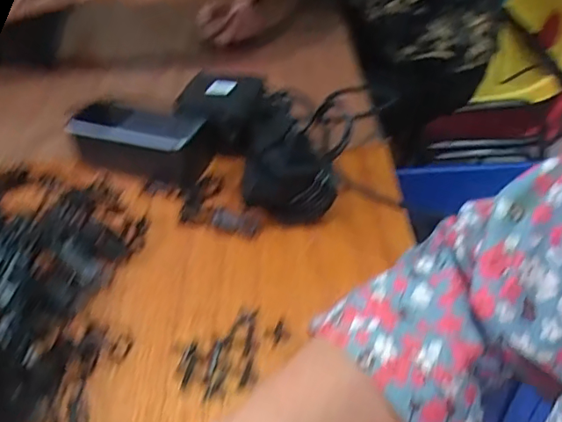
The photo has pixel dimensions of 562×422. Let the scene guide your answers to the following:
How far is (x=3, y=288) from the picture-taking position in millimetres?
358

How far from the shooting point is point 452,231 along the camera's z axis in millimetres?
309

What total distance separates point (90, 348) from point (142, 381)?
0.05 meters

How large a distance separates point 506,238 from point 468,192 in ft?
2.66

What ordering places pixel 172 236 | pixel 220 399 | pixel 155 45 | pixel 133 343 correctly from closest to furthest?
pixel 220 399 → pixel 133 343 → pixel 172 236 → pixel 155 45

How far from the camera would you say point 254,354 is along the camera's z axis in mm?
350

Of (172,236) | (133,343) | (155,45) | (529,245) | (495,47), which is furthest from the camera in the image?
(495,47)

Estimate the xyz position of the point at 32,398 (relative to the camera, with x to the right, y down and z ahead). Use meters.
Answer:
(-0.156, 0.117, 0.322)

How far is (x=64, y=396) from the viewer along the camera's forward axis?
0.33 metres

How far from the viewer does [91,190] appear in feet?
1.59

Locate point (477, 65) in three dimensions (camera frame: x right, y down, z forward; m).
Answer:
(0.356, -0.264, 0.936)

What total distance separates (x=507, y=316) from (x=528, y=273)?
0.075 ft

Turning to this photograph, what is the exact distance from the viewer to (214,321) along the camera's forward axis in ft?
1.22

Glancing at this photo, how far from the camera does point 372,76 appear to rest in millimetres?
917

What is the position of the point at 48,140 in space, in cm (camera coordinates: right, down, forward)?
(-25.1, -7.6, 55.8)

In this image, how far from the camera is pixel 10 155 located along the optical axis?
542mm

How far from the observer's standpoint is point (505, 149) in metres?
1.05

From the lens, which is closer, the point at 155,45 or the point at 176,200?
the point at 176,200

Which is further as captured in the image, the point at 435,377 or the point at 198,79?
the point at 198,79

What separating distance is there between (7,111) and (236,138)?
0.34 m

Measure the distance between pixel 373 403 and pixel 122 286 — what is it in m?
0.23

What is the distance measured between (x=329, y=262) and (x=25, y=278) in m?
0.23

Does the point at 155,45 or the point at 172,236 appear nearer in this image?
the point at 172,236
